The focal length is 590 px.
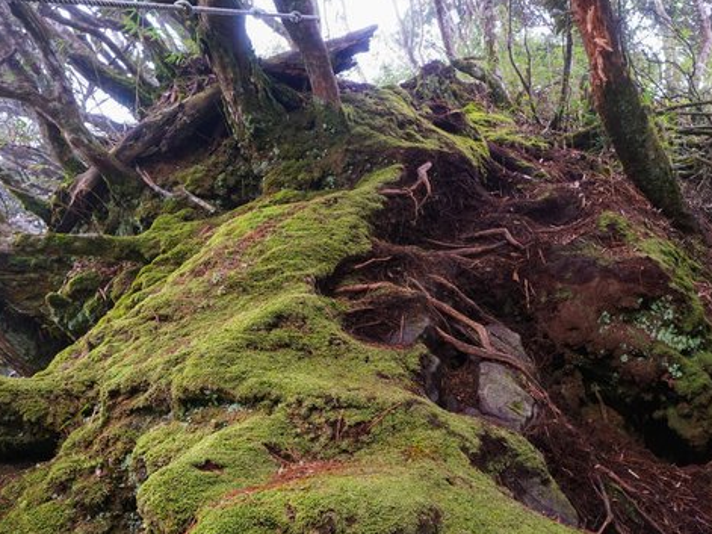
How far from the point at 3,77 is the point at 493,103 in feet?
19.4

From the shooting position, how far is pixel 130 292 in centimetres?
423

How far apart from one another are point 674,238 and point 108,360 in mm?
4538

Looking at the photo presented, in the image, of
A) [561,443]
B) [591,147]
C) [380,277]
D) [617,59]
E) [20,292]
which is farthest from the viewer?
[591,147]

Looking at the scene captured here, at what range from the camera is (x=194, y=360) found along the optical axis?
253 centimetres

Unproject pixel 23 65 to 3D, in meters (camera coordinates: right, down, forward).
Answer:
(-2.87, -1.74, 5.24)

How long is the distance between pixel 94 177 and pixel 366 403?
4547 millimetres

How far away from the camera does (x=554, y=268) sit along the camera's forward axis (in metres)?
4.26

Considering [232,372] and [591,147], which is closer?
[232,372]

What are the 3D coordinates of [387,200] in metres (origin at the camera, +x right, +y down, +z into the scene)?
(0.24, -0.48, 4.30)

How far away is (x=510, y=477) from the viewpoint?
237 centimetres

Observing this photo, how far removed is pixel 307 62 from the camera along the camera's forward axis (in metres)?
4.90

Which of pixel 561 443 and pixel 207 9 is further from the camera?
pixel 207 9

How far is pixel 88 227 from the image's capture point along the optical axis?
5.80 metres

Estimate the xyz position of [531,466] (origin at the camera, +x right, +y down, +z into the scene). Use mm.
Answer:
(739, 838, 2438)

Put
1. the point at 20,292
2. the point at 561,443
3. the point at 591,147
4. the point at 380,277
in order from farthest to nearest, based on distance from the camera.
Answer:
1. the point at 591,147
2. the point at 20,292
3. the point at 380,277
4. the point at 561,443

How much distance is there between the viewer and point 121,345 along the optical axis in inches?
125

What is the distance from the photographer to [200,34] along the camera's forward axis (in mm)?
4762

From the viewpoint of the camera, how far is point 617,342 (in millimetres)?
3821

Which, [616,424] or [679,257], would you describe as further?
[679,257]

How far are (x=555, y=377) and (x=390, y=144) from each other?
2.26 m

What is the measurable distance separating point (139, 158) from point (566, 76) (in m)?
4.68

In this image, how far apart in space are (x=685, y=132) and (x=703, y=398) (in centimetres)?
449
